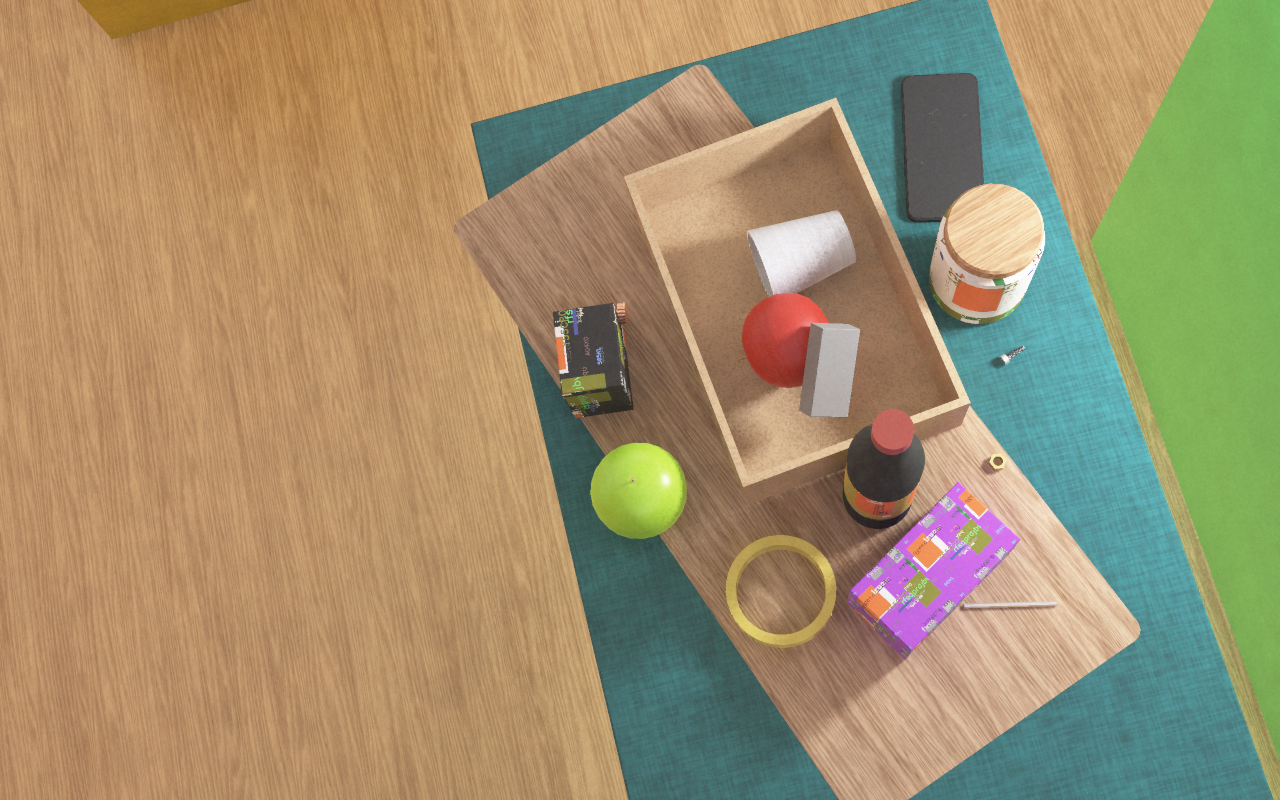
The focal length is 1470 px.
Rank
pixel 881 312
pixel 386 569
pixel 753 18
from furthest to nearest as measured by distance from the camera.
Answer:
1. pixel 753 18
2. pixel 386 569
3. pixel 881 312

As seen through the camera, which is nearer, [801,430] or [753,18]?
[801,430]

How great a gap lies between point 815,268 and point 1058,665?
392 mm

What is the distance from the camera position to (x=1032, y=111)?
7.558 feet

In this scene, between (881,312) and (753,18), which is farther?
(753,18)

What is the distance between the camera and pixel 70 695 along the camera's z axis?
2.217 meters

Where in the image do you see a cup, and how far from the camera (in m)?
(801, 251), 1.269 m

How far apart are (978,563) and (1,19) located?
2.110 meters

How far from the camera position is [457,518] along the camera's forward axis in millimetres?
2227

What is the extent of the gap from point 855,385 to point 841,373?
7.9 centimetres

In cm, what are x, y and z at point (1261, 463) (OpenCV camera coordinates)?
(75.8, 7.7, 178.6)

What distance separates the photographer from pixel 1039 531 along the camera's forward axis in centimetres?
124.9

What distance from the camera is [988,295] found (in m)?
1.226

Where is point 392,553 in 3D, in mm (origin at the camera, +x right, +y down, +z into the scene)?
(-375, 233, 2223)

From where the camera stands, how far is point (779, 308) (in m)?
1.237

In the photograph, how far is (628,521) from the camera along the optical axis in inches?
48.23

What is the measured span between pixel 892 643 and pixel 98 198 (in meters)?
1.738

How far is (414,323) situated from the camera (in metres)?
2.319
